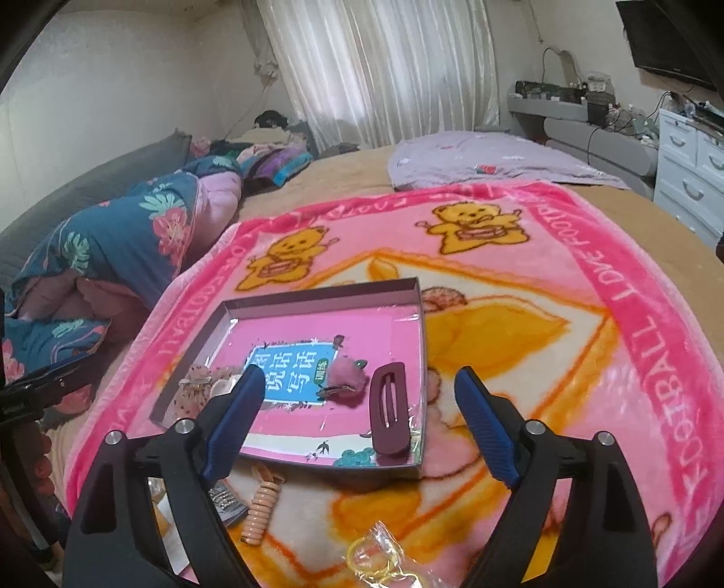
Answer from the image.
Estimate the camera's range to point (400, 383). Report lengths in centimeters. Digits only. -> 23.3
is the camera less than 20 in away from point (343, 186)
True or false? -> false
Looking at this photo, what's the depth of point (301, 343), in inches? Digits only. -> 13.2
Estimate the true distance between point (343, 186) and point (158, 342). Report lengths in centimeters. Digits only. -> 76.0
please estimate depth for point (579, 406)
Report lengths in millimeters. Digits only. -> 178
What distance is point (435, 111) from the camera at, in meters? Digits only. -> 2.113
